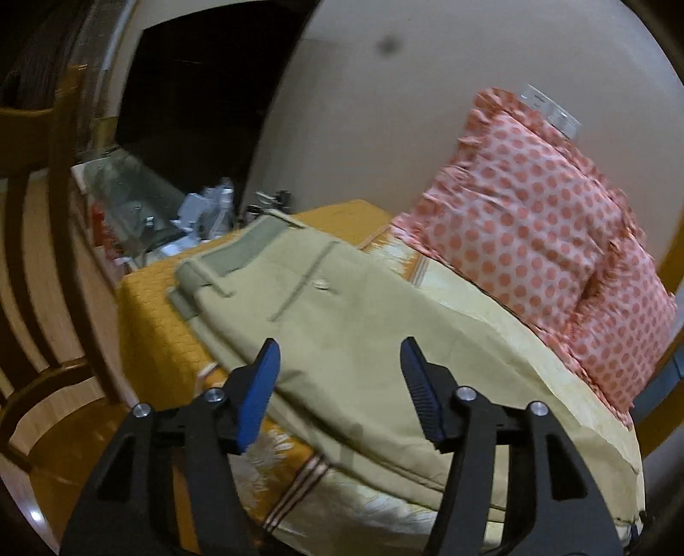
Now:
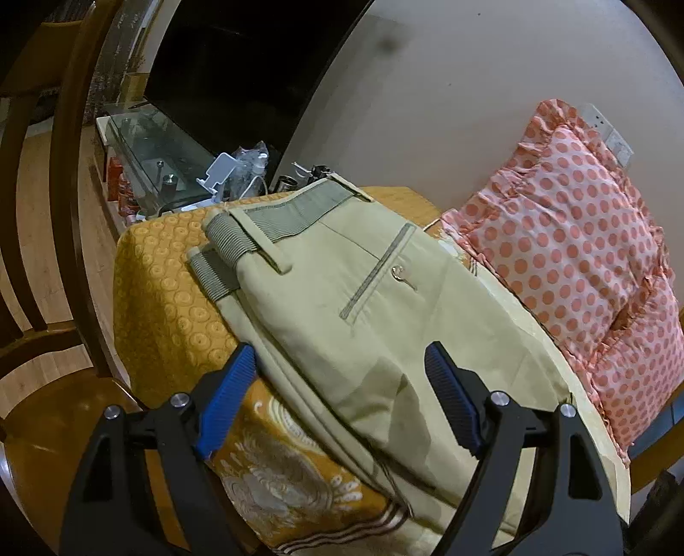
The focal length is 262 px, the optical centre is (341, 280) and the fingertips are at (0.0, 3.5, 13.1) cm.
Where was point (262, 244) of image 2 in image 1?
[212, 279]
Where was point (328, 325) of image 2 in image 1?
[262, 329]
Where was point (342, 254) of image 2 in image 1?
[274, 276]
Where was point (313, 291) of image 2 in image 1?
[251, 306]
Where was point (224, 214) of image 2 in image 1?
[186, 263]
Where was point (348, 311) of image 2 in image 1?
[277, 317]
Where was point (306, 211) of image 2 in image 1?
[248, 248]
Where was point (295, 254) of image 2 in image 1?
[238, 282]
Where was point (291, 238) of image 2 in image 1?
[236, 271]
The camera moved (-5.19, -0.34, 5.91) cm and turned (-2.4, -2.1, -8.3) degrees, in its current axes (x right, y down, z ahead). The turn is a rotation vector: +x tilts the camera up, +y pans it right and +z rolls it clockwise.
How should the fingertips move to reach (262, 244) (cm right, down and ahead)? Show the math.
Same point in image 1: (212, 279)
Lens distortion: too large to triangulate
Depth ~ 13.6 cm
Right of the camera ~ -4.3 cm
Down from the camera ~ -1.9 cm
Offset = (right, down, depth) - fingertips = (-4.3, -1.9, 13.6) - (0.0, 3.5, 13.1) = (-4.3, -5.4, 0.5) cm
Between the fingers? no
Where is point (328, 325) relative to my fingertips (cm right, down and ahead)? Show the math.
Same point in image 1: (262, 329)
Lens distortion: too large to triangulate
Depth ~ 13.0 cm
Right of the camera = (x - centre x) * depth / focal length = (328 - 341) * 13.0 / 262 = -0.6 cm
Down from the camera = (y - centre y) * depth / focal length = (325 - 280) * 13.0 / 262 = 2.2 cm
Offset = (right, down, depth) - fingertips = (-0.6, 2.2, 13.0) - (0.0, 3.5, 13.1) = (-0.6, -1.3, -0.1) cm
Between the fingers? maybe
